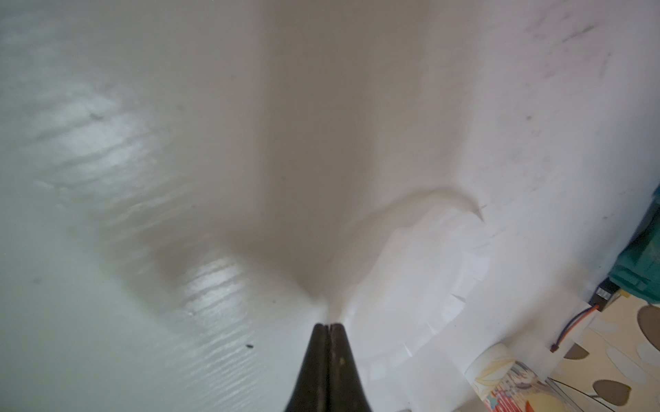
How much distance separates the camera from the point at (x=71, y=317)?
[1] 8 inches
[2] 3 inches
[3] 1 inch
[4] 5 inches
[2] 3 inches
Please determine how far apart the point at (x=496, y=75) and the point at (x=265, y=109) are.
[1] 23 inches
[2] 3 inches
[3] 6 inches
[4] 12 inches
[2] 3 inches
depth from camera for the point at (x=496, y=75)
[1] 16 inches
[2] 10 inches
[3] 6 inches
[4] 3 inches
[4] 3 inches
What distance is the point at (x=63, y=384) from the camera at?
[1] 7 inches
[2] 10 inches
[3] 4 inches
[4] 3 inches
[4] 3 inches
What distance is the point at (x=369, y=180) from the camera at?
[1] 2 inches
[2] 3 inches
[2] 3 inches
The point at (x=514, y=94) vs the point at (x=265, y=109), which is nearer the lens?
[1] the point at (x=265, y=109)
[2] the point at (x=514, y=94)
[1] the point at (x=265, y=109)
